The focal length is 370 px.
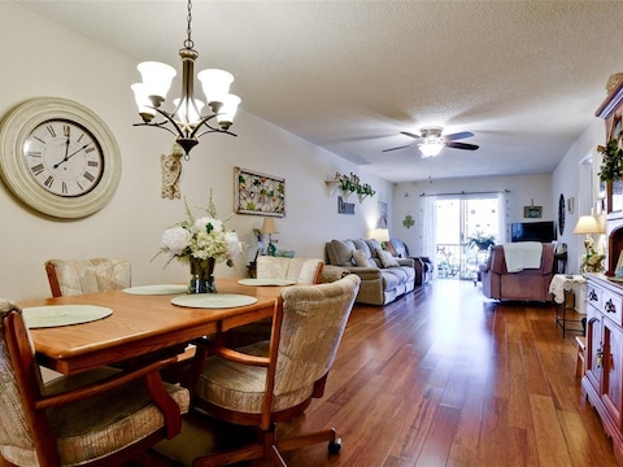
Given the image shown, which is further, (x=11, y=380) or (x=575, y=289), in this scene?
(x=575, y=289)

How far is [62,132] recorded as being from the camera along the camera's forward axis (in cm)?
252

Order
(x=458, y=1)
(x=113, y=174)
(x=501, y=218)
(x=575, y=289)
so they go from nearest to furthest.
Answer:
(x=458, y=1) < (x=113, y=174) < (x=575, y=289) < (x=501, y=218)

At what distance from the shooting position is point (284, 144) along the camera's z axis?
16.4 feet

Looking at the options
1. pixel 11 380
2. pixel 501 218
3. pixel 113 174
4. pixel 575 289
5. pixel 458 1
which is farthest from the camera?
pixel 501 218

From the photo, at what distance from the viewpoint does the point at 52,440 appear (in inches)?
42.9

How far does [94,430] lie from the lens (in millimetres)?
1192

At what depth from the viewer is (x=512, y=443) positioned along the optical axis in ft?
6.26

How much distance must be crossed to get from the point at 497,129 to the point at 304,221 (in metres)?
2.86

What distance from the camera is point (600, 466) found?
66.8 inches

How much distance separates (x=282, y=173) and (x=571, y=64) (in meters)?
3.23

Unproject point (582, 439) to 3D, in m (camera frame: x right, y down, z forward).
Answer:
(1.42, 1.08, 1.93)

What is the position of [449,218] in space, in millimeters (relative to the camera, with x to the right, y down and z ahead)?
(3510, -380, 9383)

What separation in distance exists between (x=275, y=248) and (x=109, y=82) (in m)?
2.40

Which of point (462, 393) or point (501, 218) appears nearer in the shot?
point (462, 393)

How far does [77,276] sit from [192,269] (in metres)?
0.73

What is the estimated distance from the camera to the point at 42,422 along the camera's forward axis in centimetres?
107

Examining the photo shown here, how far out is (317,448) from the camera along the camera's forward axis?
1.89m

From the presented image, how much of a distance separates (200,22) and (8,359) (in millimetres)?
2244

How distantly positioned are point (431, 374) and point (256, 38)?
2.80 meters

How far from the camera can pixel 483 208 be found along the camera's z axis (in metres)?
9.00

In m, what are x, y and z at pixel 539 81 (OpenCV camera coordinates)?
(2.04, -1.36, 3.29)
